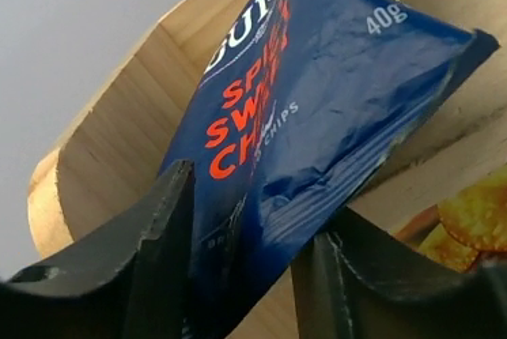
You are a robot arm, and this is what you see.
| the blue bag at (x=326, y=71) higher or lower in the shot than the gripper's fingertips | higher |
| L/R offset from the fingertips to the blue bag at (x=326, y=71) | right 18 mm |
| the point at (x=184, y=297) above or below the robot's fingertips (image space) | below |
